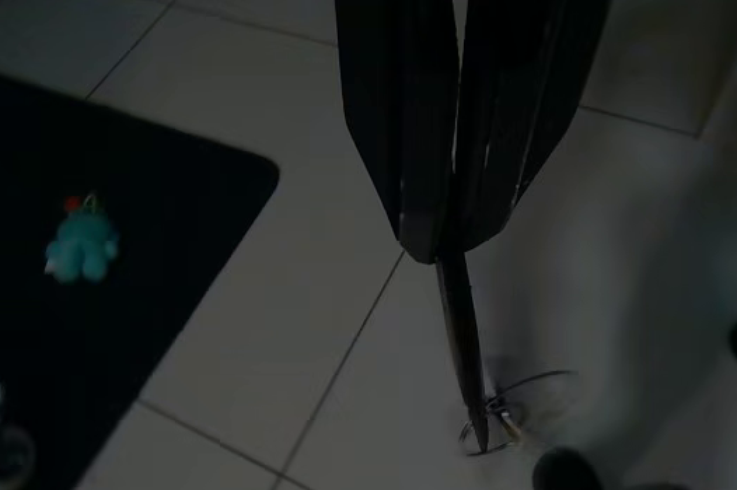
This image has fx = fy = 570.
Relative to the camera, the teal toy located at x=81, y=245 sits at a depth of 77.7cm.
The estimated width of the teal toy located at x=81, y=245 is 9.2cm.
